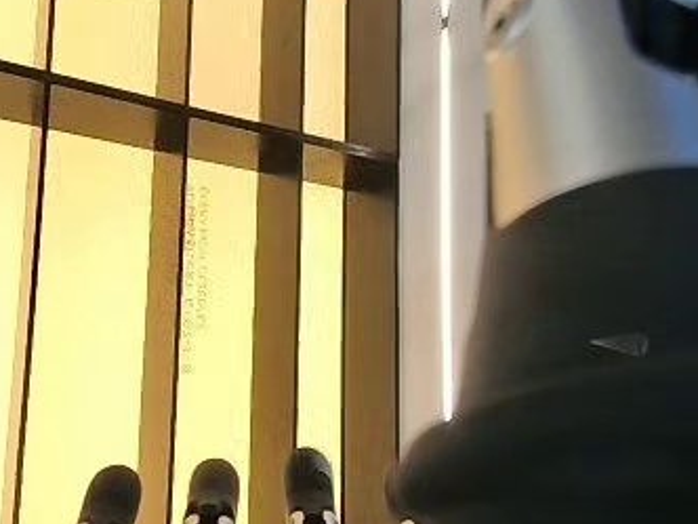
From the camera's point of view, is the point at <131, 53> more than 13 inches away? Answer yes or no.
yes

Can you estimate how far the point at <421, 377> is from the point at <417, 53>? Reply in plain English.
The vector from the point at <417, 53> to the point at <421, 377> has a length of 16 inches.

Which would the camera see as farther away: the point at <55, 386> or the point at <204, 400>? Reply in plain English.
Comparing how far the point at <55, 386> and the point at <204, 400> are from the camera, the farther is the point at <204, 400>.

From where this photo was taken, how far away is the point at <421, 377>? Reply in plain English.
From where the picture was taken, the point at <421, 377> is about 31 inches away.

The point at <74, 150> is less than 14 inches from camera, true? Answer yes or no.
no

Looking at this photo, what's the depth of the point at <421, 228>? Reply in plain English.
The camera is separated from the point at <421, 228> by 32 inches.

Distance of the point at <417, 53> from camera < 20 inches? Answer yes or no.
no

